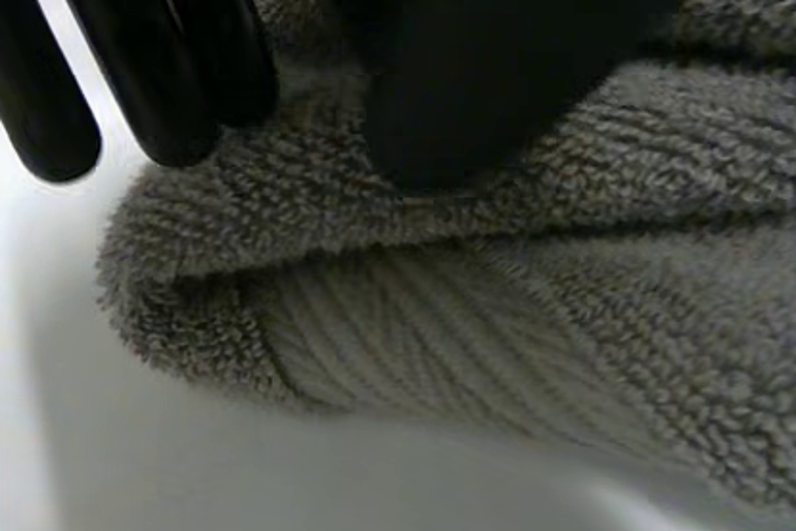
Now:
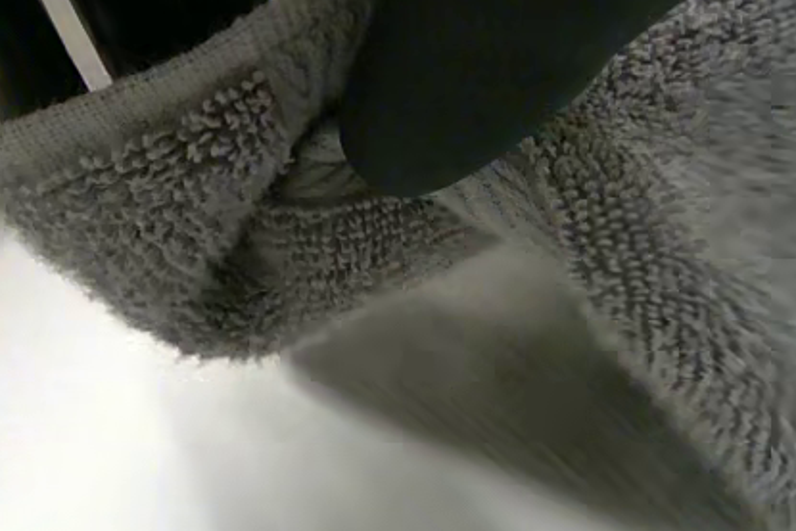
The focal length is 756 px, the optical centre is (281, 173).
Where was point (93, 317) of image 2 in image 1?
out of view
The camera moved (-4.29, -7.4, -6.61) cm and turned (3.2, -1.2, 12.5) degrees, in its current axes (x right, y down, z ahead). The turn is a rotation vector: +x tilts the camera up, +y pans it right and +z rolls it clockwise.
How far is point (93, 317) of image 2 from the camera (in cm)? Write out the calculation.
Match in image 1: out of view, so can't triangulate
Estimated depth ≈ 43.6 cm
